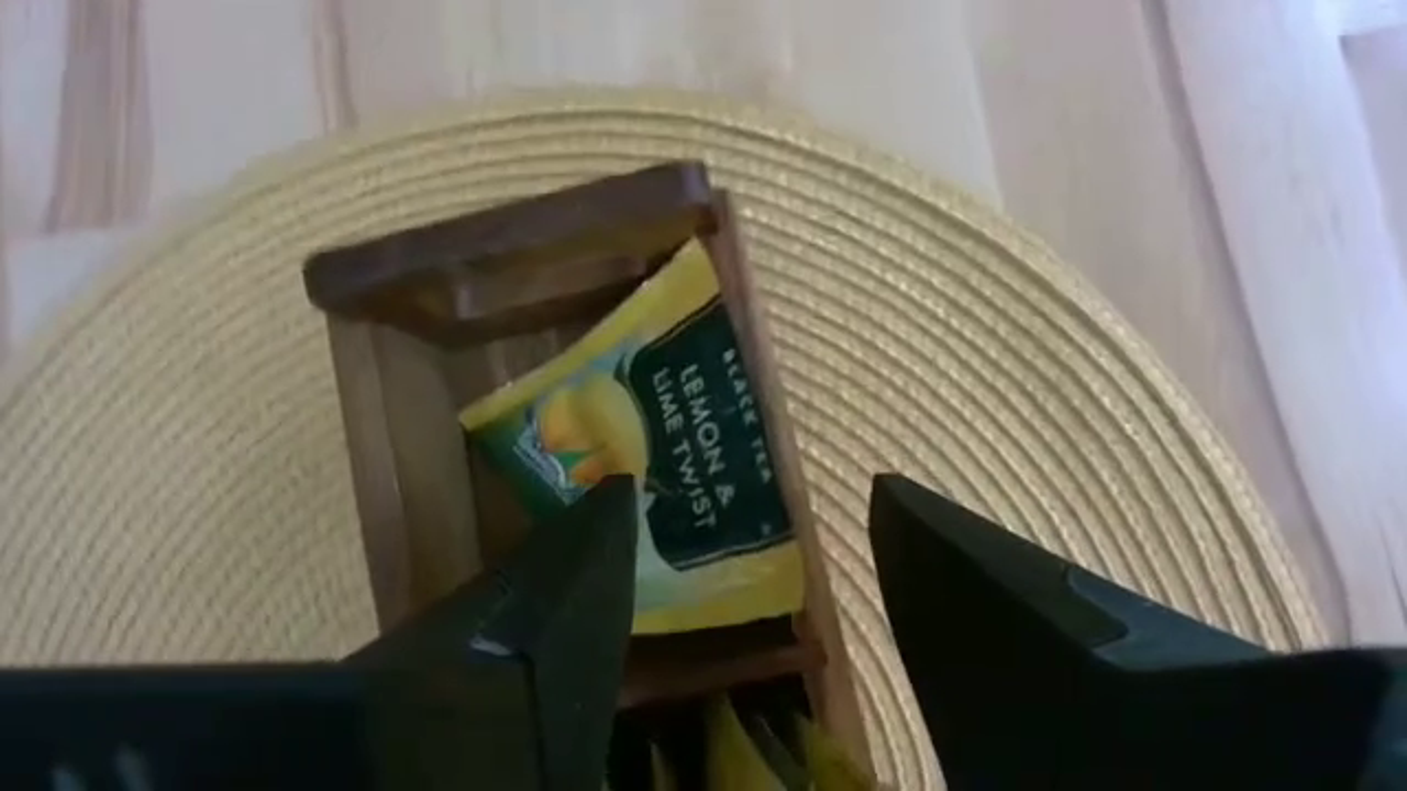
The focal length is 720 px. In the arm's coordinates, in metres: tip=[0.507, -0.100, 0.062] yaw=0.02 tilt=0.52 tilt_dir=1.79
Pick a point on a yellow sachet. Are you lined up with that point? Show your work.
Yellow sachet: at (662, 442)
Where the gripper would land: (770, 511)
Gap right in the image: about -0.020 m
Gap up in the image: about 0.012 m
Image right, in the arm's axes = (cos(yaw), sin(yaw)) = (cos(0.02), sin(0.02)) = (1.000, 0.020)
Image up, in the arm's axes = (-sin(yaw), cos(yaw)) = (-0.020, 1.000)
Move = gap right * image right + gap up * image up = -0.020 * (1.000, 0.020) + 0.012 * (-0.020, 1.000) = (-0.020, 0.012) m
Goal = tip + move = (0.507, -0.100) + (-0.020, 0.012) = (0.487, -0.088) m
Distance to move = sqrt((-0.020)^2 + 0.012^2) = 0.023 m
Lined up (within 0.02 m)? 0.023 >= 0.02, so no
